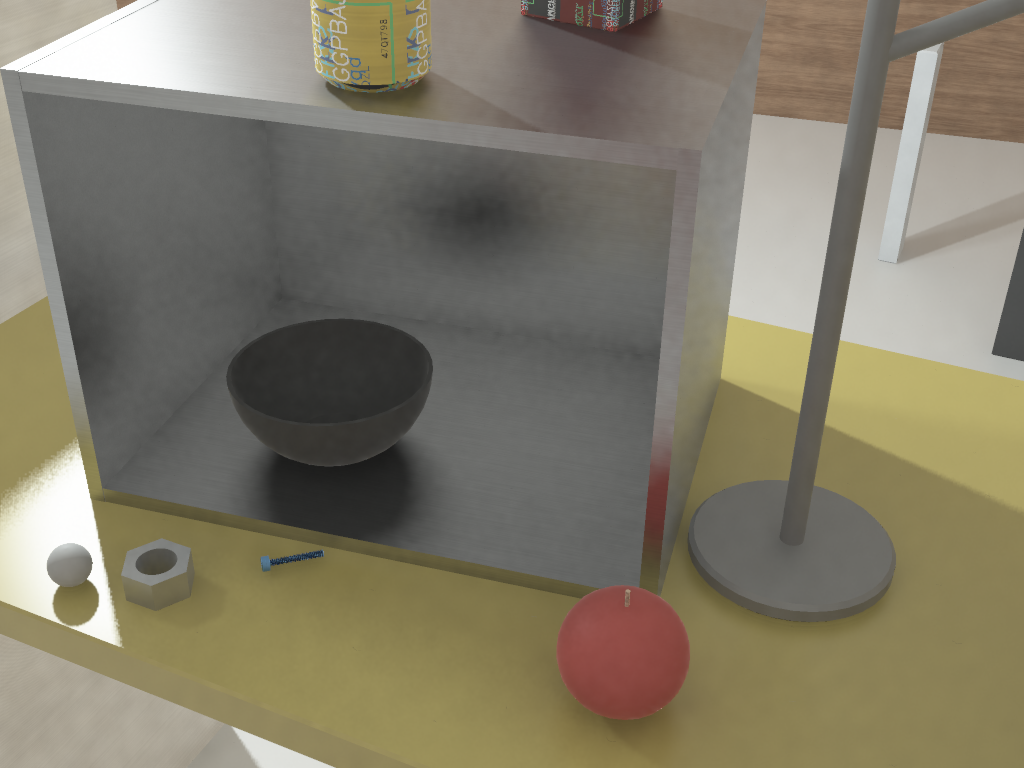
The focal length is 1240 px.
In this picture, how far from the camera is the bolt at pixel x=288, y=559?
The bolt at pixel x=288, y=559 sits 0.782 metres from the camera.
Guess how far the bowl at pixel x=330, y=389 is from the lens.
Relative to the camera, the bowl at pixel x=330, y=389 sits at a depth of 0.916 metres.
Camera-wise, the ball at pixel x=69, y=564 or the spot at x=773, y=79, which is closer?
Comparing the ball at pixel x=69, y=564 and the spot at x=773, y=79, the smaller distance from the camera belongs to the ball at pixel x=69, y=564.
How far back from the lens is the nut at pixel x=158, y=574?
The estimated depth of the nut at pixel x=158, y=574 from the camera is 0.746 metres.
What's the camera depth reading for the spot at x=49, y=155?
Measured from the camera, the spot at x=49, y=155 is 0.719 metres away.
